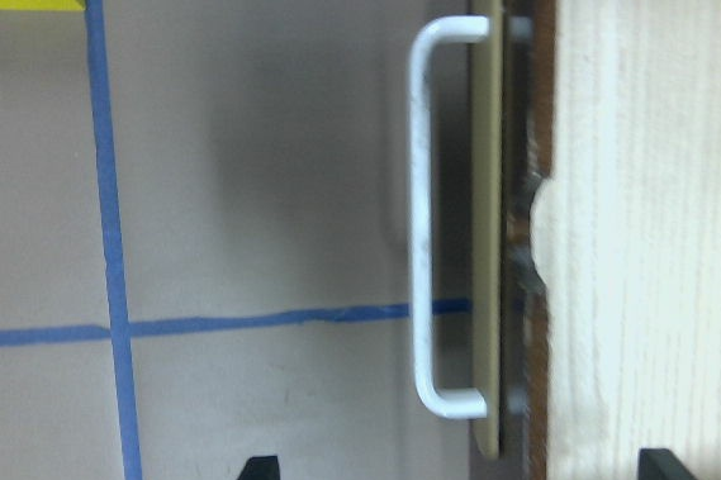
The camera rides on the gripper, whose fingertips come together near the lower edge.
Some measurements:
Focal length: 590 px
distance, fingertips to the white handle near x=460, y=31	18 cm.
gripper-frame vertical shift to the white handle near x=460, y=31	15 cm up.
